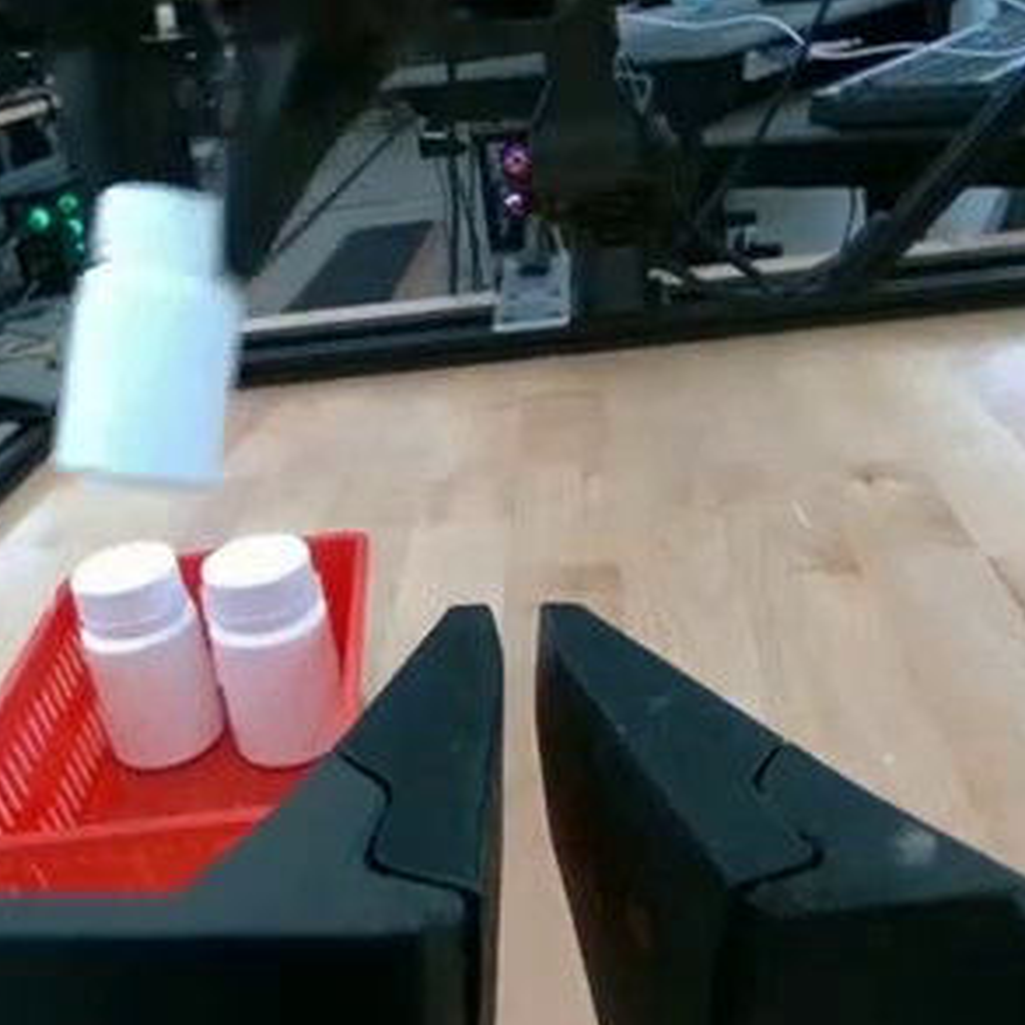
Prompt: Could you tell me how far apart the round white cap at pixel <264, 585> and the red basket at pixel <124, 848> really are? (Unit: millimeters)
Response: 100mm

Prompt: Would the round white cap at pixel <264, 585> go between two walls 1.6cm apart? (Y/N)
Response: N

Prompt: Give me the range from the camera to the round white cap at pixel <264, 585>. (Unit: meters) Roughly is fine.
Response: 0.36m

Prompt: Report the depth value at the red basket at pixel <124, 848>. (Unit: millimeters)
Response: 277mm

